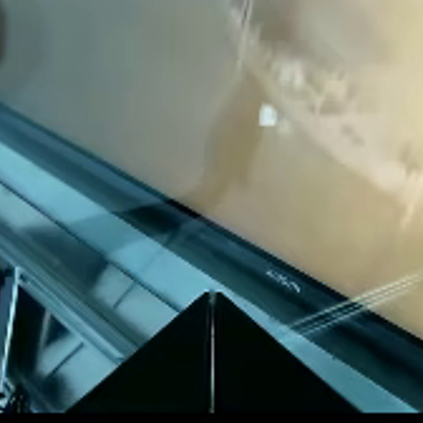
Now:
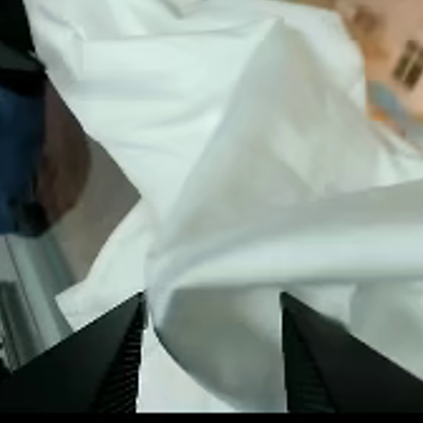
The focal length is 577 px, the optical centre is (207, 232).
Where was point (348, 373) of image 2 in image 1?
on the gripper
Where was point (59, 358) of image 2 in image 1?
on the gripper
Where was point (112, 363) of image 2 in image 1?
on the gripper
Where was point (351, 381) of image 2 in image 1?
on the gripper
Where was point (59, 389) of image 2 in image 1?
on the gripper
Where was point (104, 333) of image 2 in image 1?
on the gripper
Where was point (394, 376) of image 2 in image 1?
on the gripper
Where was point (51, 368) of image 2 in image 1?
on the gripper
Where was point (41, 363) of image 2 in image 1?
on the gripper
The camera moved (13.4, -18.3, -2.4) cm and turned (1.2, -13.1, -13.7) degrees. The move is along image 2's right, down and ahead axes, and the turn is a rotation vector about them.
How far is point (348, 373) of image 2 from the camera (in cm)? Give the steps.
In image 1: it moves with the camera, so can't triangulate
Depth by eye ≈ 13.7 cm
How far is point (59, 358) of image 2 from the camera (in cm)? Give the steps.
In image 1: it moves with the camera, so can't triangulate
Depth by eye ≈ 14.2 cm
